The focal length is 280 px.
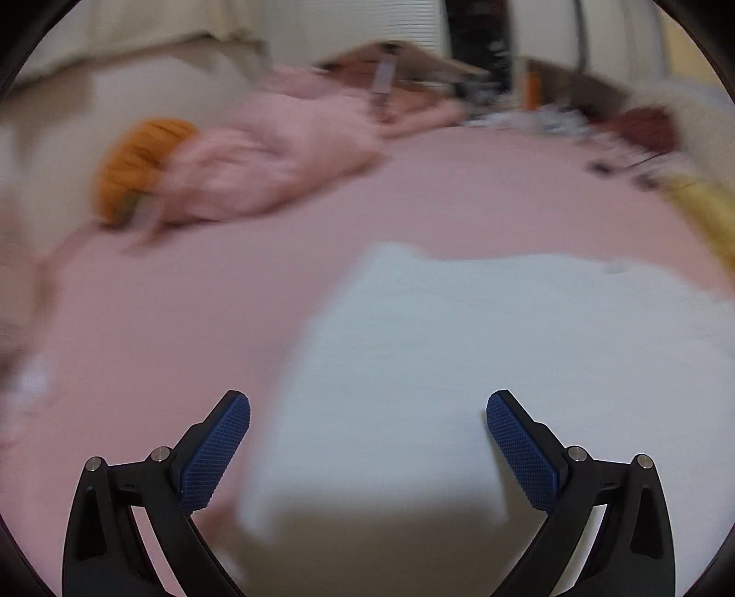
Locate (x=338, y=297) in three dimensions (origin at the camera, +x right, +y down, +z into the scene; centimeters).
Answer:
(-2.2, -1.0, 21.3)

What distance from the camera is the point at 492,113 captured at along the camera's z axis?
94.0cm

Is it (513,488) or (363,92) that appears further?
(363,92)

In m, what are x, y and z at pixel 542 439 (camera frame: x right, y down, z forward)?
(0.055, 0.041, 0.070)

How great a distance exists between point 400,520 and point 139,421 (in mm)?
180

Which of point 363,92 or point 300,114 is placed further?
point 363,92

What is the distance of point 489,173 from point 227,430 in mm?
511

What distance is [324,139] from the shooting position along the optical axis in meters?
0.354

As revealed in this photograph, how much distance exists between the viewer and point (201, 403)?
0.499 ft

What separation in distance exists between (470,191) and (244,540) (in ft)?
1.430

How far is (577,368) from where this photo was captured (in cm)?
13.0

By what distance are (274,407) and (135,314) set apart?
8.37 inches

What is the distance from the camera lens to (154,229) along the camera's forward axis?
1.126 feet

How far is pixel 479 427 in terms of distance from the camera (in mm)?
123

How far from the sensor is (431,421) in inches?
5.07

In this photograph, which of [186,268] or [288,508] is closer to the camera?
[288,508]

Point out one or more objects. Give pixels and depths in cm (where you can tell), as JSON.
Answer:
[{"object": "white garment", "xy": [483, 358], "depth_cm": 14.8}, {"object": "pink bed", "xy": [183, 321], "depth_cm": 21.1}, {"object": "orange cushion", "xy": [137, 160]}]

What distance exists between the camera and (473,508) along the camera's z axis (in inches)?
3.88
